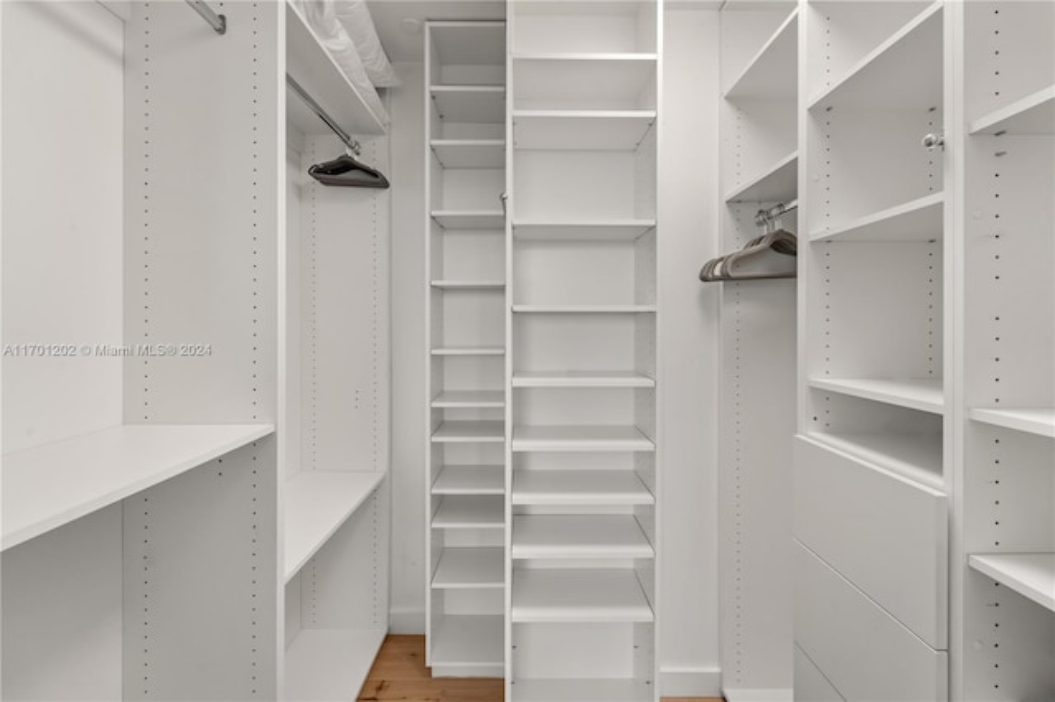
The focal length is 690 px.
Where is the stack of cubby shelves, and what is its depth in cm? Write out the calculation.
Pixel: (465, 343)
Edge pixels: (465, 22), (465, 674)
Size in the image = 674 - 22 = 652 px
Physical size ≈ 244.1 cm
Distance from the camera = focal length · physical size / size in the image = 690 · 244.1 / 652 = 258.3 cm
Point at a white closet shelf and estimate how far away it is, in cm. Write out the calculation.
Pixel: (579, 536)
Edge pixels: (513, 534), (647, 539)
Size in the image = √((647 - 513)² + (539 - 534)²) = 134 px
Physical size ≈ 42.9 cm
Distance from the camera = focal length · physical size / size in the image = 690 · 42.9 / 134 = 220.9 cm
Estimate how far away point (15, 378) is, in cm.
128.7
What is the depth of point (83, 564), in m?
1.409
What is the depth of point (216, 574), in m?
1.494
